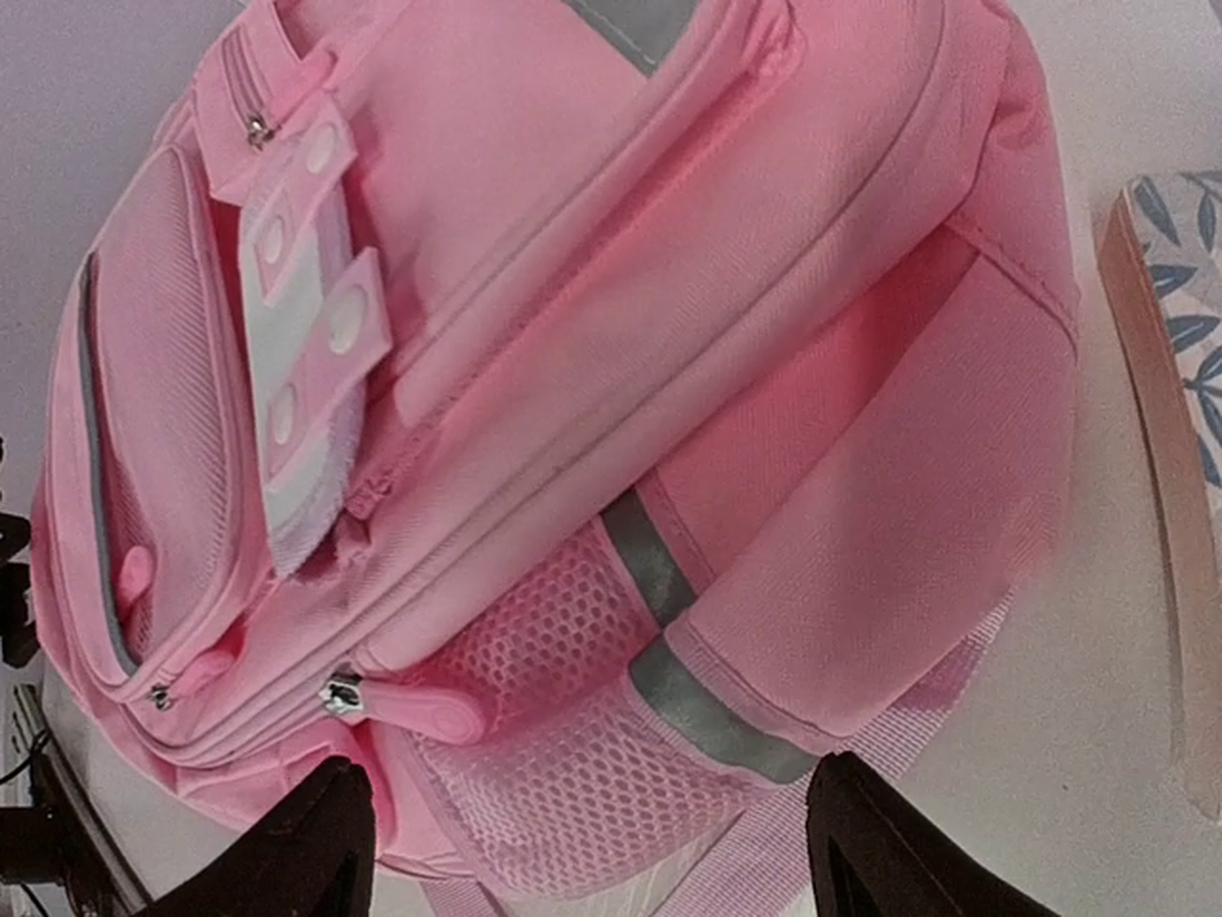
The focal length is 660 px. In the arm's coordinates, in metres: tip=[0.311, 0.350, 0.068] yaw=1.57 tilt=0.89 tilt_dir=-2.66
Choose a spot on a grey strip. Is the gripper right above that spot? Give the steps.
Grey strip: pixel (659, 583)
Where the gripper would land: (667, 768)
Error right in the image ≈ -0.002 m
Error up in the image ≈ 0.035 m
Image right, in the arm's axes = (cos(yaw), sin(yaw)) = (cos(1.57), sin(1.57)) = (0.001, 1.000)
Image up, in the arm's axes = (-sin(yaw), cos(yaw)) = (-1.000, 0.001)
Move = error right × image right + error up × image up = -0.002 × (0.001, 1.000) + 0.035 × (-1.000, 0.001) = (-0.035, -0.002) m
Goal = tip + move = (0.311, 0.350) + (-0.035, -0.002) = (0.276, 0.348) m
Distance to move = √((-0.035)² + (-0.002)²) = 0.035 m
Lined up (within 0.02 m)? 0.035 ≥ 0.02, so no
